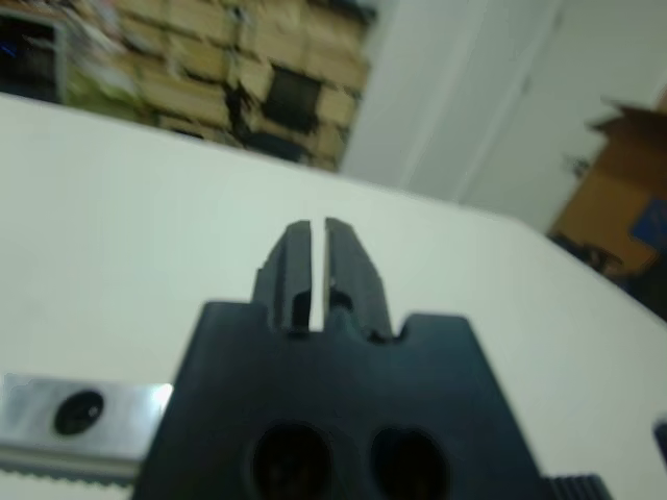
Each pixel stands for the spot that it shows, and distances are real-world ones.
Straight-line distance, point [285, 59] to point [480, 313]: 9.0 ft.
As for point [539, 26] and point [116, 246], the farther away is point [539, 26].
From the viewpoint of this photo, point [470, 188] is 9.9 ft away.
The camera sees point [261, 227] at a depth of 1.3 ft.
Point [480, 313] and point [516, 51] differ in depth, and the closer of them is point [480, 313].
